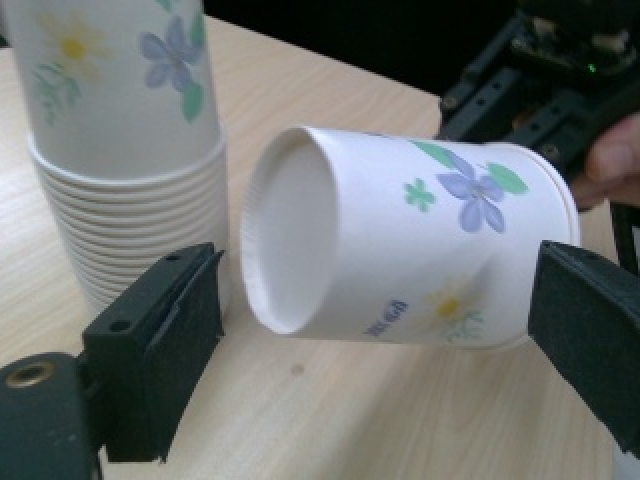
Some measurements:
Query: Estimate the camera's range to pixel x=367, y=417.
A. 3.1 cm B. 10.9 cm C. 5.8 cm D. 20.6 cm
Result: D
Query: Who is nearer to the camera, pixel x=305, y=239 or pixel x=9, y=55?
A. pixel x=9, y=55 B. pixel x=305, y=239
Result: B
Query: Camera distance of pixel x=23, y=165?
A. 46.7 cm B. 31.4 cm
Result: B
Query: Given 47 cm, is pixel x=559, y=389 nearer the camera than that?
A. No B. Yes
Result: B
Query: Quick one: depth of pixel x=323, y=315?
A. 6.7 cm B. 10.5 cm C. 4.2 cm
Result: B
